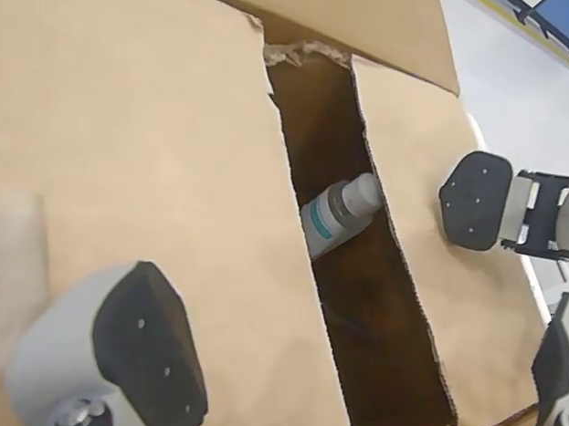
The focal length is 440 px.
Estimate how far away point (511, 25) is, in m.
3.188
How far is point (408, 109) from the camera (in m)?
0.290
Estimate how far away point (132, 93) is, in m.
0.156
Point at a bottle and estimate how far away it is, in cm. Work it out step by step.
Location: (345, 208)
Opposite edges: (326, 189), (354, 235)
Span in the image = √((354 - 326)² + (235 - 189)²) = 54 px
Physical span ≈ 3.7 cm
Depth = focal length × physical span / span in the image = 440 × 3.7 / 54 = 30.1 cm
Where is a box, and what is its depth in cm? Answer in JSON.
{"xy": [195, 35], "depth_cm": 18.4}
